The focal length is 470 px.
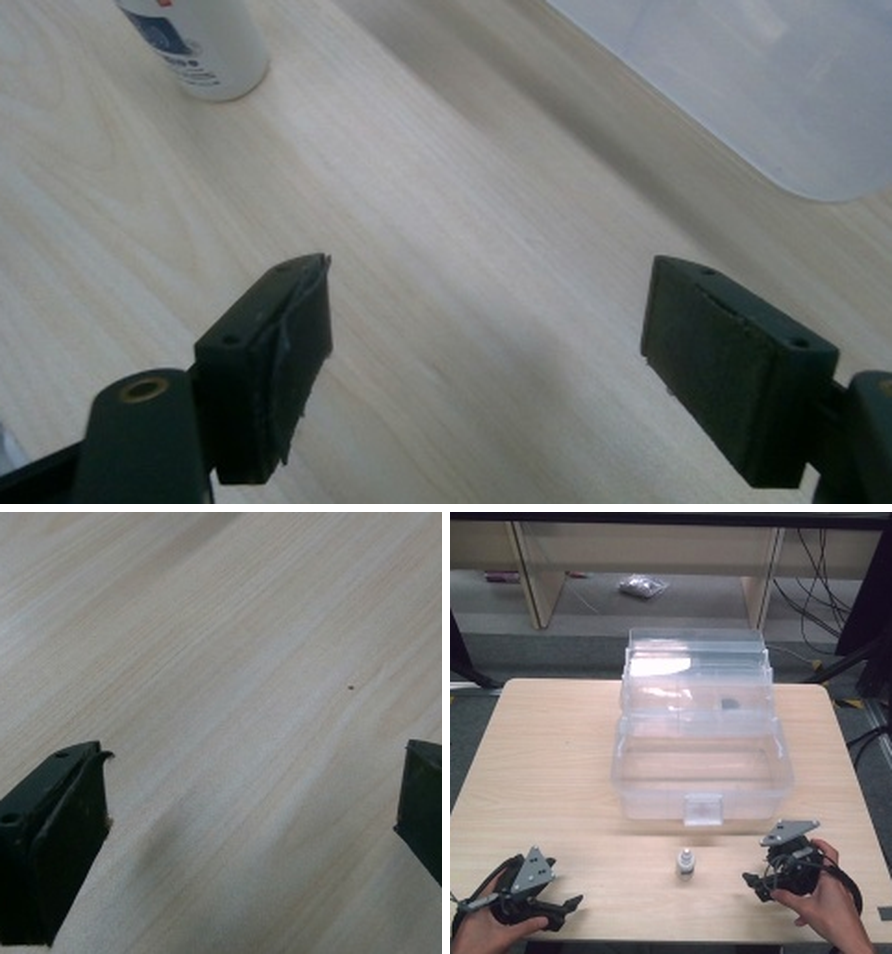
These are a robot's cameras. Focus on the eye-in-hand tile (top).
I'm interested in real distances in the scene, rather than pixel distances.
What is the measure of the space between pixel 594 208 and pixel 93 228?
0.155 meters

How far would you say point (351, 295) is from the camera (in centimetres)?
13.9

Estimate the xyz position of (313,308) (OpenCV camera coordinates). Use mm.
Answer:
(-25, 10, 87)

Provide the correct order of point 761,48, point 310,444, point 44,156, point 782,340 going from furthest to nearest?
point 761,48, point 44,156, point 310,444, point 782,340

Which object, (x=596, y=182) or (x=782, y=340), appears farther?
(x=596, y=182)

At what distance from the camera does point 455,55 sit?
165mm

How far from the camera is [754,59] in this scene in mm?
170

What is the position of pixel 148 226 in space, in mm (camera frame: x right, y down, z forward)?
(-91, -8, 142)

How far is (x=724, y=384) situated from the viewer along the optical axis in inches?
2.97

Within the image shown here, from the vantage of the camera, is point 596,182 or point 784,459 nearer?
point 784,459

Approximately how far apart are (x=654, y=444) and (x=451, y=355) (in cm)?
6.2

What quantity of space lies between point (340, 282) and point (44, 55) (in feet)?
0.429

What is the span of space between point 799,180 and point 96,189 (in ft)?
0.747

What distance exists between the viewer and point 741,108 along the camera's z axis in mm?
164

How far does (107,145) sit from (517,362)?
5.72 inches

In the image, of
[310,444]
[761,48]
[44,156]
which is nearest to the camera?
[310,444]

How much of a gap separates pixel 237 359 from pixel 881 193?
0.200 m

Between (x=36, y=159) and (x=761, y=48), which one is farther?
(x=761, y=48)

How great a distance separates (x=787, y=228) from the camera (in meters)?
0.152

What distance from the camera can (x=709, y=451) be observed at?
13.2cm

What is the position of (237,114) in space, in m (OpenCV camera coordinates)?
(-0.069, -0.046, 0.154)

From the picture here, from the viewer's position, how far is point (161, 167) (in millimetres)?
148

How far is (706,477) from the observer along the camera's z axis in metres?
0.130
